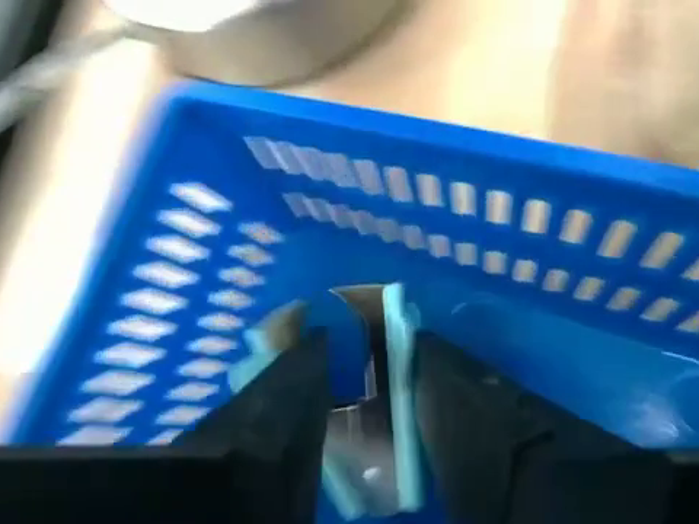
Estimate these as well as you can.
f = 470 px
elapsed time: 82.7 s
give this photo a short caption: gripper reaching into a slotted basket
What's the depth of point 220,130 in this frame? I'd estimate 115 millimeters.
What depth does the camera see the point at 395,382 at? Roughly 108 millimeters.
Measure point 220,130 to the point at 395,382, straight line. It's about 73 millimeters.
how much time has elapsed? 82.7 s
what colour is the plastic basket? the basket is blue.
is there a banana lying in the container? no, there's no banana in it.
